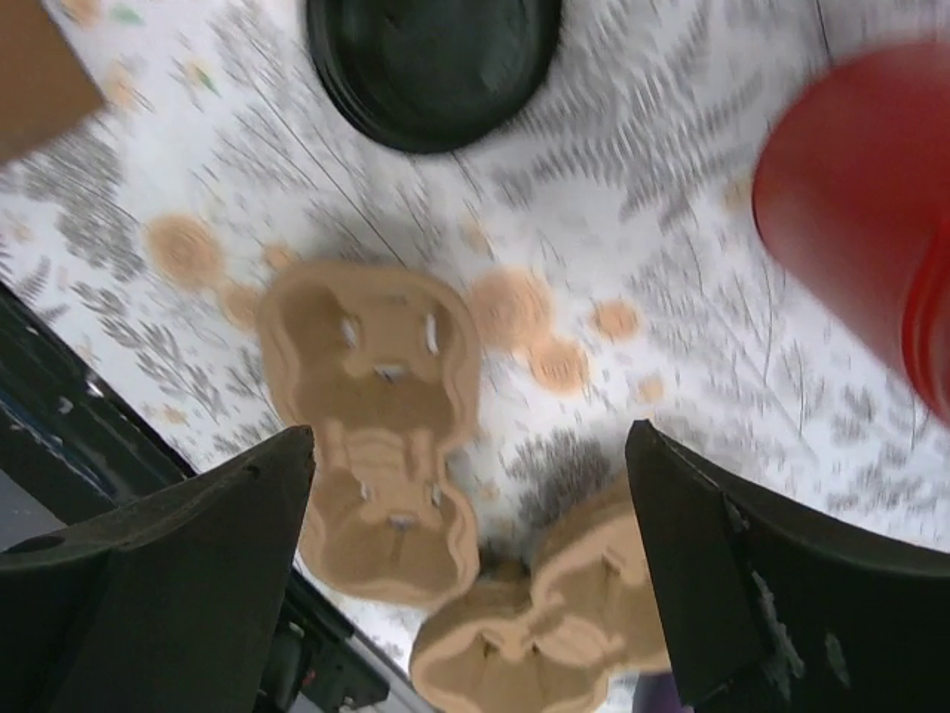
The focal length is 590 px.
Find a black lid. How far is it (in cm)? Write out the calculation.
Pixel: (426, 75)
Edge pixels: (319, 76), (544, 76)
Size in pixels = 544 - 319 = 225 px
Physical size ≈ 8.6 cm
Depth = focal length * physical size / size in pixels = 590 * 8.6 / 225 = 22.6 cm
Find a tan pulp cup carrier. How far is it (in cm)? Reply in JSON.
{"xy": [371, 349], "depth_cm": 31.9}
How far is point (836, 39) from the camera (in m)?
0.227
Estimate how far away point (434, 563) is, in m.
0.351
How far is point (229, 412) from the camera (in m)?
0.354
